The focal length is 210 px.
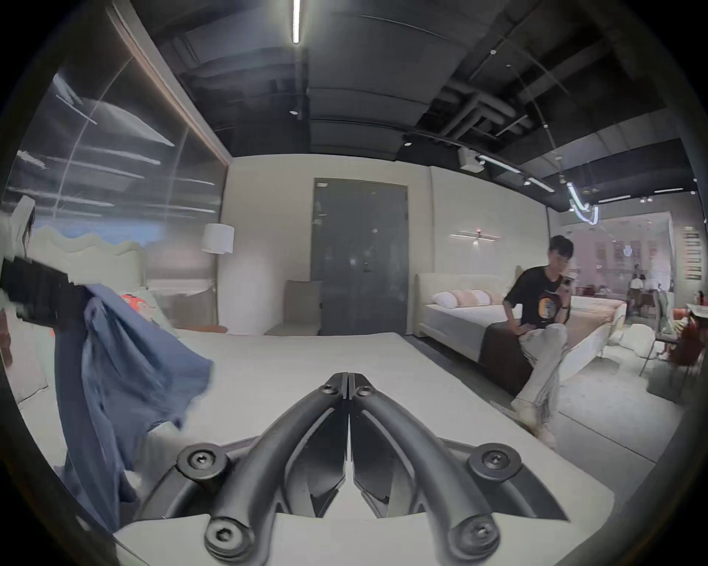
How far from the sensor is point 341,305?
2.921 metres

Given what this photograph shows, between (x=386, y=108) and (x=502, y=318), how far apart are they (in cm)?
254.4

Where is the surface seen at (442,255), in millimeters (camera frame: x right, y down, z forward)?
(1406, -448, 3119)

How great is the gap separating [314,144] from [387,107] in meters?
1.237

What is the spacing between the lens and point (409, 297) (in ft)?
10.130

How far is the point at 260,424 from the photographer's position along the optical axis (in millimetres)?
441

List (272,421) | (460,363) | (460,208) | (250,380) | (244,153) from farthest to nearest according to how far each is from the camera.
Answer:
(460,208) > (244,153) > (460,363) > (250,380) > (272,421)

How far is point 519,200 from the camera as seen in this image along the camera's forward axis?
3.413 meters

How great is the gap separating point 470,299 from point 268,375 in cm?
267.1

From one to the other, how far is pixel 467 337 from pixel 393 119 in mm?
2577

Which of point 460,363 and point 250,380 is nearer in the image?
point 250,380

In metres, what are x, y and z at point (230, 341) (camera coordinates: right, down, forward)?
(-0.740, 0.341, 1.090)

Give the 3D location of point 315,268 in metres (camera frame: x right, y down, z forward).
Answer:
(-0.524, -0.211, 2.840)

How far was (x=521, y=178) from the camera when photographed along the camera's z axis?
3.010 meters

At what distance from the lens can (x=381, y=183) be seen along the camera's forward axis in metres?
2.941

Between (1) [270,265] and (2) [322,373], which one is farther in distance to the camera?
(1) [270,265]

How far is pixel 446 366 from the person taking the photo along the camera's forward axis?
1881mm

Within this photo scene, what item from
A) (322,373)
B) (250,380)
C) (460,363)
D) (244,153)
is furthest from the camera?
(244,153)

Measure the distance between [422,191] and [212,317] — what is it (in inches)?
142.65

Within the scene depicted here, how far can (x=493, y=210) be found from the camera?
3.274 metres

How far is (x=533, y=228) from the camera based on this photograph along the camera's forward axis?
349.3 centimetres

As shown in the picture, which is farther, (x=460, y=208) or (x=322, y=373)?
(x=460, y=208)

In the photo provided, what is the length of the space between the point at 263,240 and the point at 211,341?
77.56 inches
